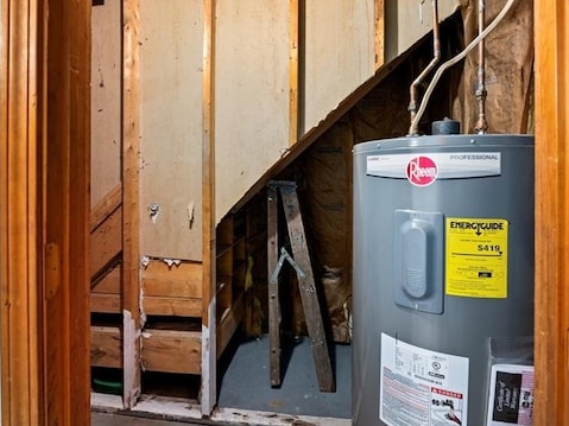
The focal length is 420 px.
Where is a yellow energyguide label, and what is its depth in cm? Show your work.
Location: (476, 258)
Opposite edges: (475, 218), (478, 297)
Size in the image = sqrt((478 - 475)^2 + (297 - 218)^2) = 79 px
True size ≈ 17.7 cm
Distance = focal length * true size / size in the image = 420 * 17.7 / 79 = 94.1 cm
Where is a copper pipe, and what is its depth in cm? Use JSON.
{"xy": [436, 44], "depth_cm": 147.9}
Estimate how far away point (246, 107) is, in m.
1.798
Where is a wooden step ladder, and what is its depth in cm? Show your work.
Location: (303, 283)
Opposite edges: (277, 183), (320, 389)
Size in the image = sqrt((320 - 277)^2 + (389 - 183)^2) = 210 px
True size ≈ 101.9 cm
Distance = focal length * true size / size in the image = 420 * 101.9 / 210 = 203.8 cm
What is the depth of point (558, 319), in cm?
65.8
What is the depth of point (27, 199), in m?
0.734
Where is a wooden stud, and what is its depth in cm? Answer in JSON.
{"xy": [208, 202], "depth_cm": 179.4}
